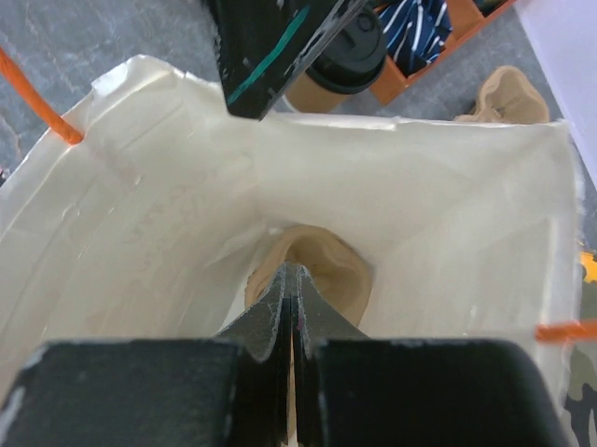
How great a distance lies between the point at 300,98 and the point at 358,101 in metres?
0.10

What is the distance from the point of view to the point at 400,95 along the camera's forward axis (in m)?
0.46

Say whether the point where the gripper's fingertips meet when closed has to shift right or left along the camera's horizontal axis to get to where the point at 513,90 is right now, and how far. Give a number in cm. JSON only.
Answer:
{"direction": "right", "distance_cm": 28.7}

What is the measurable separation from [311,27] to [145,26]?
344 mm

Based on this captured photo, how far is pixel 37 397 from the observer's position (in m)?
0.03

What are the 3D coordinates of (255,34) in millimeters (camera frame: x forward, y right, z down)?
(99, -11, -52)

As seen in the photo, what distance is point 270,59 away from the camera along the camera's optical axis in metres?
0.10

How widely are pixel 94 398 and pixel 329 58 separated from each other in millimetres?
313

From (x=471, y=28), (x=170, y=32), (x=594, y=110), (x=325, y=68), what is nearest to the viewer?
(x=325, y=68)

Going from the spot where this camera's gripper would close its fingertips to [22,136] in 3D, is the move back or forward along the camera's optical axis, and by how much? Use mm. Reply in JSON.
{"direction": "forward", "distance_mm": 161}

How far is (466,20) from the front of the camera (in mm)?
470

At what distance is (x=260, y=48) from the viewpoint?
10.2cm

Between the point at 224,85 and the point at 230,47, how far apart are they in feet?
0.04

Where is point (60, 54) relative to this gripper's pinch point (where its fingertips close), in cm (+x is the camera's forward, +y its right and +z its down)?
(18.1, -21.5, -17.7)

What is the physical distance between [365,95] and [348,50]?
133mm

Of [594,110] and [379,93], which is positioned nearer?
[379,93]

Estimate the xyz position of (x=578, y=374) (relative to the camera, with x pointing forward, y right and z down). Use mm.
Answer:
(433, 338, 181)

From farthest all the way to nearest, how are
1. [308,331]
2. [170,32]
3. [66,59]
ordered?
[170,32] > [66,59] > [308,331]

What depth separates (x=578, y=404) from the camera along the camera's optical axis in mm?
425

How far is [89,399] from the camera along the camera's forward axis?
0.099 feet

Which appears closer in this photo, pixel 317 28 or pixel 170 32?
pixel 317 28

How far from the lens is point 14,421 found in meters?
0.03

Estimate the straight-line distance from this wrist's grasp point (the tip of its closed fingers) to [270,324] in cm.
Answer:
6.2

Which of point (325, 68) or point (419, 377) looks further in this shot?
point (325, 68)

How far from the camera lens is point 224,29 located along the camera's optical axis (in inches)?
3.99

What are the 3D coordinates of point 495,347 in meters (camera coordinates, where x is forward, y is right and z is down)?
(0.033, 0.018, 0.011)
